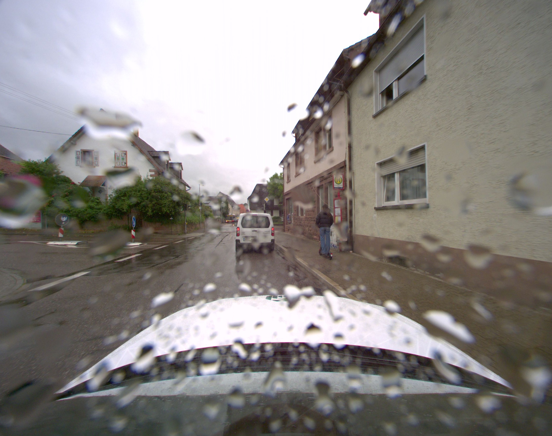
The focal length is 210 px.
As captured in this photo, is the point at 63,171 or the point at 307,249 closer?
the point at 307,249

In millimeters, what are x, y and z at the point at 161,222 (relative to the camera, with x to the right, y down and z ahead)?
(-10991, 542, 19141)

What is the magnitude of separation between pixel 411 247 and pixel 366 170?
117 inches

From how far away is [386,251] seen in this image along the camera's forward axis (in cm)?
604

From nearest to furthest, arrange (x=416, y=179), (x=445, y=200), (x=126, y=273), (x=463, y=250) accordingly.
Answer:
(x=463, y=250), (x=445, y=200), (x=416, y=179), (x=126, y=273)

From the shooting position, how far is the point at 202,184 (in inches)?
1172

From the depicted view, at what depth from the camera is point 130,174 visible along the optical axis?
66.0 ft

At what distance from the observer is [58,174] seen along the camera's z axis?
61.6ft

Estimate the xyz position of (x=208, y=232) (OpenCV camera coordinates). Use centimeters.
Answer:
(-810, 179, 2332)

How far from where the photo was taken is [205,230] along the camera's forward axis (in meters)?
25.3

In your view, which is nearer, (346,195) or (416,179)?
(416,179)

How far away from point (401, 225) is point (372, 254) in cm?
155

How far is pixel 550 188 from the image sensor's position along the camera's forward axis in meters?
2.86

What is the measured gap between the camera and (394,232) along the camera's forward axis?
5.75 m

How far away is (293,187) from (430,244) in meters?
12.4

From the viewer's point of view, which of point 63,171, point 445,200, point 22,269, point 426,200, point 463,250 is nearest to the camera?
point 463,250

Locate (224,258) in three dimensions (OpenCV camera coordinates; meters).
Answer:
(-2.18, 1.63, 8.08)

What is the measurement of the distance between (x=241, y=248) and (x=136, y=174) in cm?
1759

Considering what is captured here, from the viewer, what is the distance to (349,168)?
7.81 metres

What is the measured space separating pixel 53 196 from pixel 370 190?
78.0 ft

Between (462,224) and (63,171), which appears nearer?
(462,224)

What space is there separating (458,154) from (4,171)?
3183cm

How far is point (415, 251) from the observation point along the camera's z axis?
199 inches
